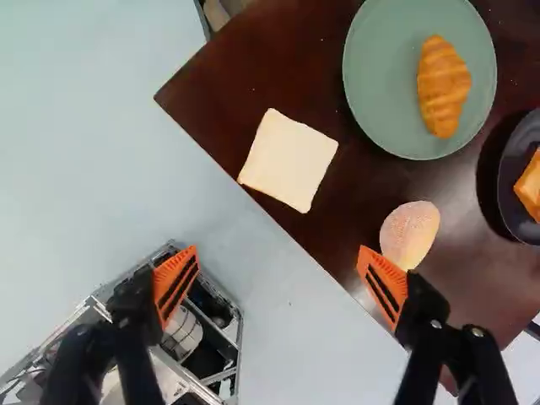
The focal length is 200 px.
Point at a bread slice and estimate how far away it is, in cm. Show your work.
Location: (288, 160)
Opposite edges: (270, 195), (305, 124)
Size in the image = sqrt((305 - 270)^2 + (195 - 124)^2) = 79 px
Physical size: about 11.1 cm
Distance from the camera = focal length * physical size / size in the image = 200 * 11.1 / 79 = 28.1 cm
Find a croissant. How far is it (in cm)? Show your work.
Location: (443, 90)
Opposite edges: (443, 39), (443, 138)
Size in the image = 138 - 39 = 99 px
Physical size: about 13.3 cm
Distance from the camera = focal length * physical size / size in the image = 200 * 13.3 / 99 = 26.9 cm
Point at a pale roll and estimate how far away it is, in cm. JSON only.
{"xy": [409, 234], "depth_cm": 27.8}
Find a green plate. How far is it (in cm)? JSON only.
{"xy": [379, 101], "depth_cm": 29.5}
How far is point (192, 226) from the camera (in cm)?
101.8
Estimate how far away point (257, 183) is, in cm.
28.1
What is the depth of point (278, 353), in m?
1.20
